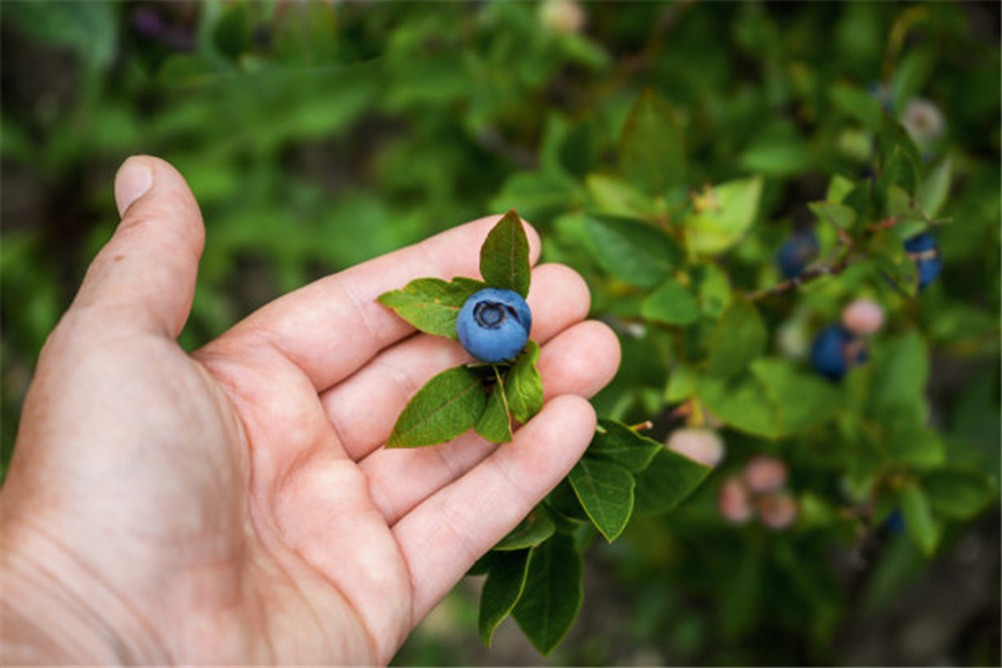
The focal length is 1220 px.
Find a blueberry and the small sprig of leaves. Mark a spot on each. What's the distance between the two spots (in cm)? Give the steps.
Blueberry: at (493, 325), depth ≈ 25.1 cm
Small sprig of leaves: at (573, 524), depth ≈ 26.7 cm
Gap across the image ≈ 4.7 cm
Depth gap = 26.7 - 25.1 = 1.6 cm
Distance = √(gap across the image² + depth gap²) = √(4.7² + 1.6²) = 5.0 cm
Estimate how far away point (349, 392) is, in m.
0.295
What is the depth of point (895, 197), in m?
0.260
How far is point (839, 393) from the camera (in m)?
0.317
